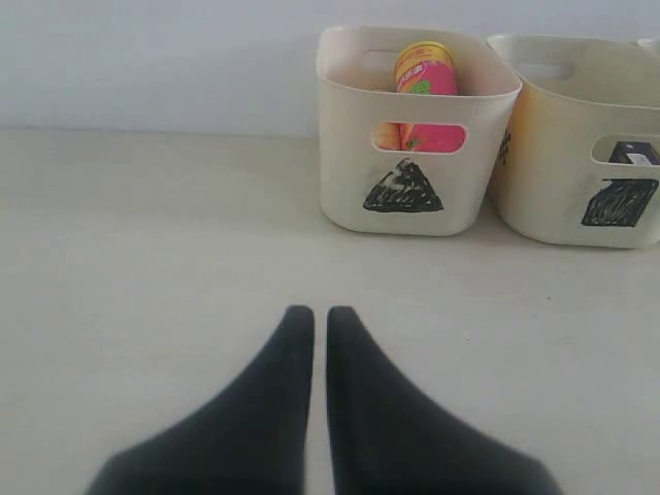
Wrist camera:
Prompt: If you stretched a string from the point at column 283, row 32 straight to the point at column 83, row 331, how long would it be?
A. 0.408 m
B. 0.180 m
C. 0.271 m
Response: A

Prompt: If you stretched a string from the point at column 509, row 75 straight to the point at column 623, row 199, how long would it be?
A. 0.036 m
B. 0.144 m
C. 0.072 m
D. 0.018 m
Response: B

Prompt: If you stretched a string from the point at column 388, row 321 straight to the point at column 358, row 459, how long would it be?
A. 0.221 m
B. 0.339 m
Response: B

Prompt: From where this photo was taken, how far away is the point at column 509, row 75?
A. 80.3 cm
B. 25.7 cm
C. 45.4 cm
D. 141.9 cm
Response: C

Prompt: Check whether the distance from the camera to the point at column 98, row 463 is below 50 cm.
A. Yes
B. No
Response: A

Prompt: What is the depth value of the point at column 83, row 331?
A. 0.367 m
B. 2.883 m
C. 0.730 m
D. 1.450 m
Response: A

